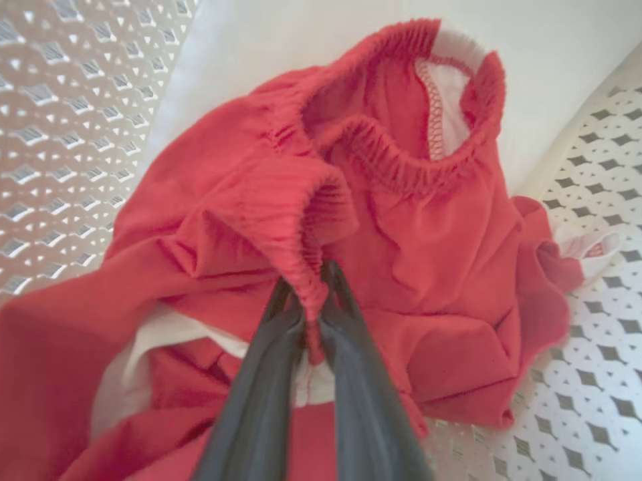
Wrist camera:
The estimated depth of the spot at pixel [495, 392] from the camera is 14.0 centimetres.
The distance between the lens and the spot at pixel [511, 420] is 14.4 centimetres.
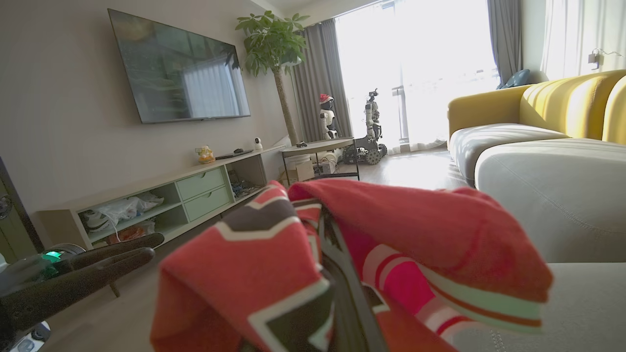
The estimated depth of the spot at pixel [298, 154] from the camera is 236.0 centimetres.
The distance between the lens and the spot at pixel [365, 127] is 365.7 centimetres.
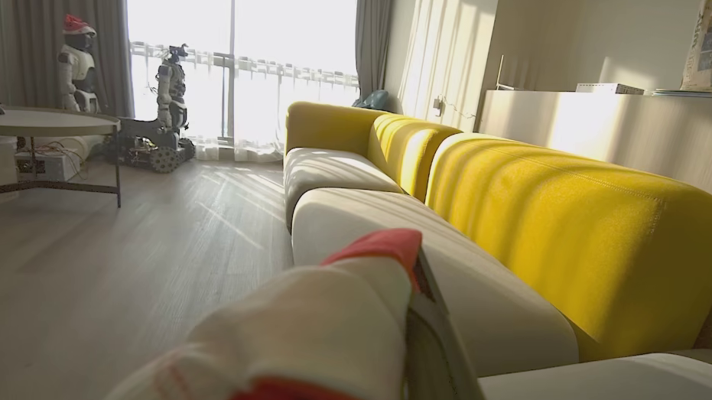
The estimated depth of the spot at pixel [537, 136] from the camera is 147.6 centimetres.
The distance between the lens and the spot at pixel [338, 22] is 370.1 centimetres.
